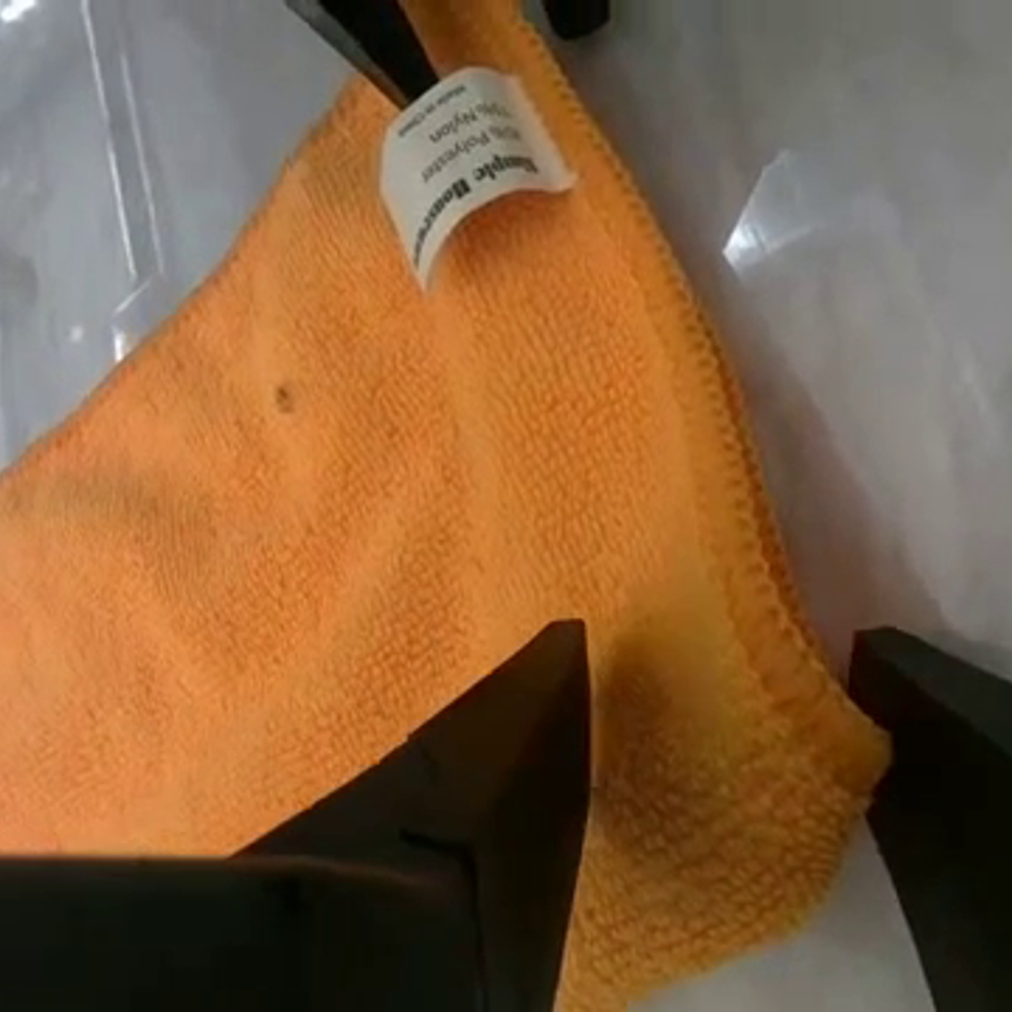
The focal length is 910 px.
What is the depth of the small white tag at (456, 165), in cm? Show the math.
Physical span ≈ 2.3 cm
Endpoints: (389, 211), (536, 112)
Span in the image = √((536 - 389)² + (211 - 112)²) = 177 px
Depth = focal length × physical span / span in the image = 910 × 2.3 / 177 = 11.8 cm
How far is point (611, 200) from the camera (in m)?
0.115
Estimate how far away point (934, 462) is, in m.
0.102
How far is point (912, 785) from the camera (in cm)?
8.6
